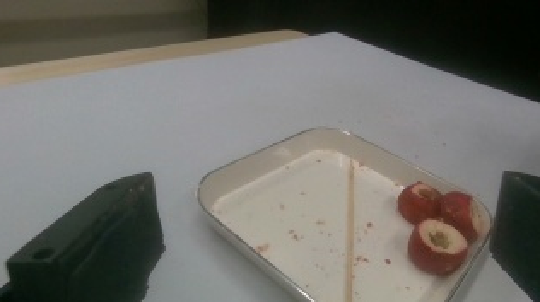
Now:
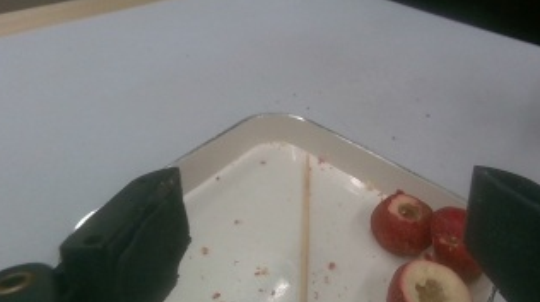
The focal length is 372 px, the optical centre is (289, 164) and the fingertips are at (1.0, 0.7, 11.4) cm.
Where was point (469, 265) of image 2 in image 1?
[468, 228]
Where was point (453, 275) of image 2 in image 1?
[455, 231]
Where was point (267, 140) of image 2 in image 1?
[321, 148]
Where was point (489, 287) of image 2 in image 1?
[481, 242]
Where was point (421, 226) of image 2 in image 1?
[433, 202]
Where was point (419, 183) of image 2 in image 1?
[435, 180]
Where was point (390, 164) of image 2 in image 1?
[414, 167]
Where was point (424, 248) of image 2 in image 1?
[436, 216]
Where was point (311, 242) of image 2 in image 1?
[355, 210]
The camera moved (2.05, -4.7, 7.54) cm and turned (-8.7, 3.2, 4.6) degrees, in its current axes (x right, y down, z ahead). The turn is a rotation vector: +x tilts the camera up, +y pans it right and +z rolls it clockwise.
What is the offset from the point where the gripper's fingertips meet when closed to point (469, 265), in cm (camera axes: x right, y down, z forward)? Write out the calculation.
In image 1: (468, 228)
Lens distortion: small
Corrected for the turn = (468, 228) rotated by (8.7, -3.2, -4.6) degrees = (443, 157)
Shift in y = 157 - 265 = -108 px
Pixels from centre = 157 - 164 = -7 px
Depth = (focal length × move down - pixels from centre × move ahead) / shift = (372 × (-4.7) - (-7) × 7.54) / (-108) = (-1748.4 - (-52.78)) / (-108) = -1695.62 / (-108) = 15.7 cm
Right of the camera = (x - centre x) × depth / focal length = (469 - 289) × 15.7 / 372 = 7.6 cm
Down from the camera = (y - centre y) × depth / focal length = (265 - 164) × 15.7 / 372 = 4.3 cm
From the fingertips = (right, down, depth) - fingertips = (7.6, 4.3, 15.7) - (1.0, 0.7, 11.4) = (6.6, 3.6, 4.3) cm
Would the fingertips close on that exact spot? no
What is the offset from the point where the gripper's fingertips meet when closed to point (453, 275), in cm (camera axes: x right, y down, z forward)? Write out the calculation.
In image 1: (455, 231)
Lens distortion: small
Corrected for the turn = (455, 231) rotated by (8.7, -3.2, -4.6) degrees = (431, 161)
Shift in y = 161 - 275 = -114 px
Pixels from centre = 161 - 164 = -3 px
Depth = (focal length × move down - pixels from centre × move ahead) / shift = (372 × (-4.7) - (-3) × 7.54) / (-114) = (-1748.4 - (-22.62)) / (-114) = -1725.78 / (-114) = 15.1 cm
Right of the camera = (x - centre x) × depth / focal length = (453 - 289) × 15.1 / 372 = 6.7 cm
Down from the camera = (y - centre y) × depth / focal length = (275 - 164) × 15.1 / 372 = 4.5 cm
From the fingertips = (right, down, depth) - fingertips = (6.7, 4.5, 15.1) - (1.0, 0.7, 11.4) = (5.7, 3.8, 3.7) cm
Would the fingertips close on that exact spot? no
